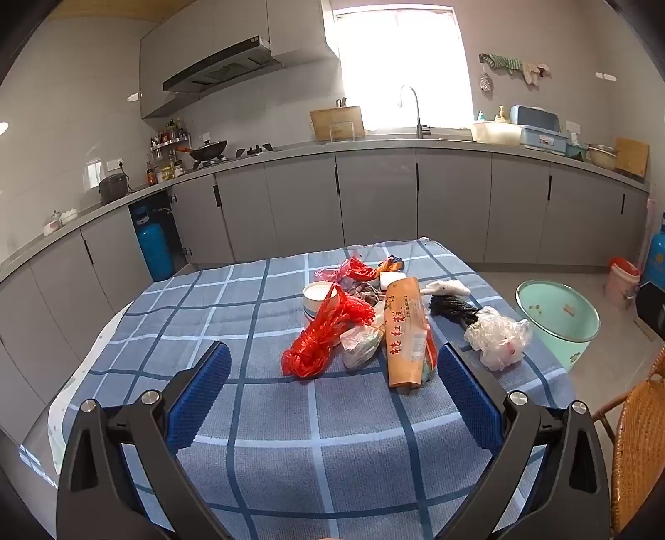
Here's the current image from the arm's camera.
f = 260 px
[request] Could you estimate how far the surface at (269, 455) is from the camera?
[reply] 0.230 m
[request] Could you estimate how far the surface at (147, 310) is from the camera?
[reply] 0.529 m
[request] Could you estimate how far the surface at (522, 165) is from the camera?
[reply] 1.026 m
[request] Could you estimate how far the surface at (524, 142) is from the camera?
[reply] 1.135 m
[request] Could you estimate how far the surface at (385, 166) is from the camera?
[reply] 1.245 m
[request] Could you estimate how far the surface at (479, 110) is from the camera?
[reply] 1.353 m
